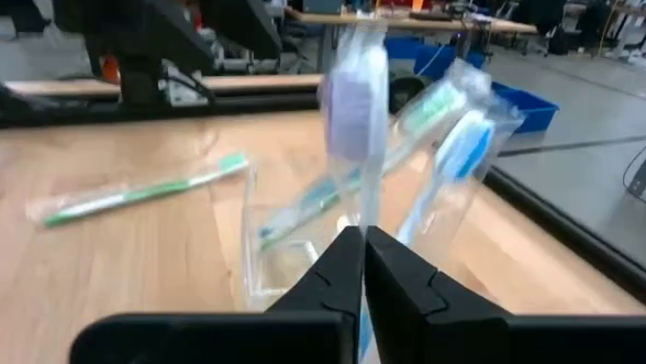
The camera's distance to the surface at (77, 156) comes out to 392 mm.
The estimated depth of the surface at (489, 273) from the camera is 295 mm.
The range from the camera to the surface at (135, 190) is 347 mm.
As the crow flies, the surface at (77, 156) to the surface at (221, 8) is 288 mm.
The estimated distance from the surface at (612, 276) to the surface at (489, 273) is 106 mm.
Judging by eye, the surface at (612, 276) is 297 mm from the camera.
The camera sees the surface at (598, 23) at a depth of 4623 mm.
